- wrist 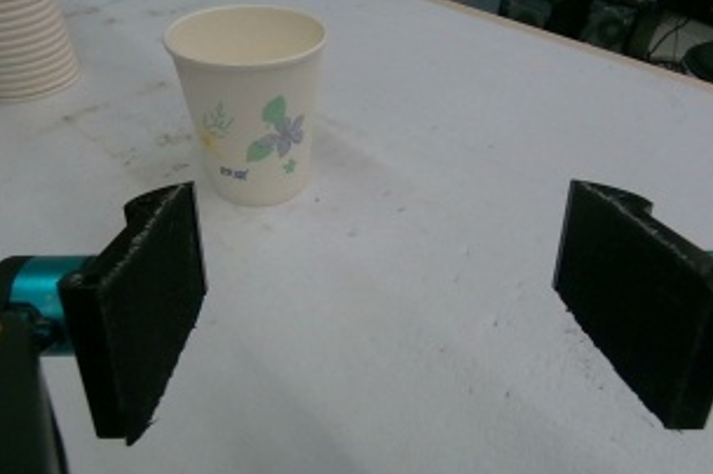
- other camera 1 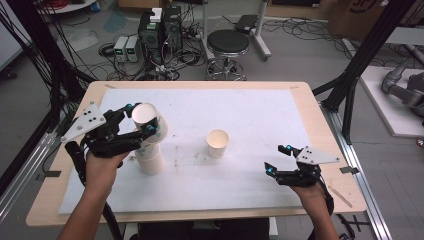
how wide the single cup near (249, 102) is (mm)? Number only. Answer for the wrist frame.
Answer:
58
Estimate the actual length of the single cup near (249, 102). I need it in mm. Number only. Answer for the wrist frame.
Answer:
100
